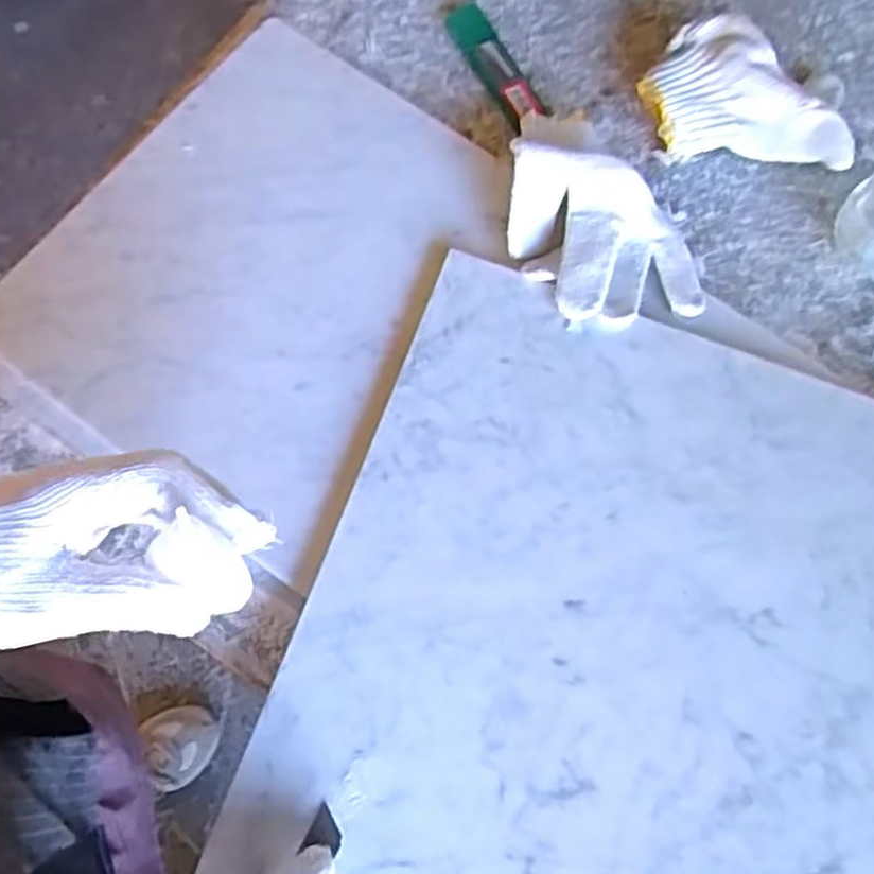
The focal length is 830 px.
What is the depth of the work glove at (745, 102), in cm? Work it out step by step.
Edges: (643, 108), (836, 109)
Real span ≈ 12.6 cm
Apparent span = sqrt((836 - 643)^2 + (109 - 108)^2) = 193 px
Distance from the camera = focal length * real span / apparent span = 830 * 12.6 / 193 = 54.2 cm
